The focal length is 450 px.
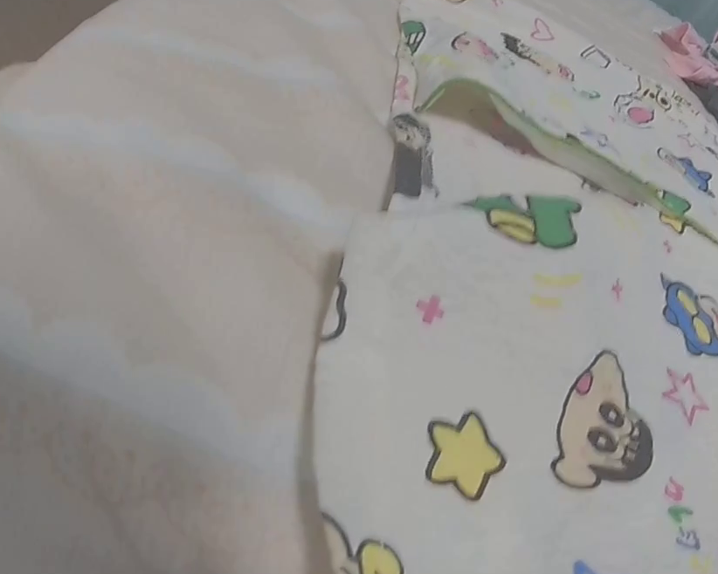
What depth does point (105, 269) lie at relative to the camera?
11.5 cm

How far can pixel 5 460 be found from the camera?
8.1cm

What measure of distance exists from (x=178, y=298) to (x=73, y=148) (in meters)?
0.076

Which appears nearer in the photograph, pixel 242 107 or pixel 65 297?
pixel 65 297

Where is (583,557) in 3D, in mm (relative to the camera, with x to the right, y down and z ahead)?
(58, 68, 94)

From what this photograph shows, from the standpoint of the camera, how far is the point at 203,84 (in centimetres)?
18.0

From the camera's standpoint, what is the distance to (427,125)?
0.191m

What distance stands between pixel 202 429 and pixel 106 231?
0.218 ft

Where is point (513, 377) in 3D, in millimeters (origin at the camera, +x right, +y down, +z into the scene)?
(43, 24, 119)

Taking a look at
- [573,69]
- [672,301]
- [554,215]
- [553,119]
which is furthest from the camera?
[573,69]

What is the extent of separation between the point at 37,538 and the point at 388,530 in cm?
7.6

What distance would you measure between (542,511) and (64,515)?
0.370 feet

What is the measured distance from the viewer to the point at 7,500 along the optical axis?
7.6 centimetres

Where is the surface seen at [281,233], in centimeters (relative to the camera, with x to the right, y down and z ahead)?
(-2.3, -1.6, 13.8)

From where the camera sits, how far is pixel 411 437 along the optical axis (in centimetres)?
10.5

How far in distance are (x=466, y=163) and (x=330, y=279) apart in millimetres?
85

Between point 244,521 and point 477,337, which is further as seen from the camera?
point 477,337

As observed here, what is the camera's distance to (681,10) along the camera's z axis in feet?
3.847

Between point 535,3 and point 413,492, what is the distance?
523 millimetres

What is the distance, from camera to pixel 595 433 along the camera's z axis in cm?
11.9

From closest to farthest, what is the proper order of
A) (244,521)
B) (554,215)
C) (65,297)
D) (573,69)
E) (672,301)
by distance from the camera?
(244,521) < (65,297) < (554,215) < (672,301) < (573,69)

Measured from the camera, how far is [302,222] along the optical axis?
143mm
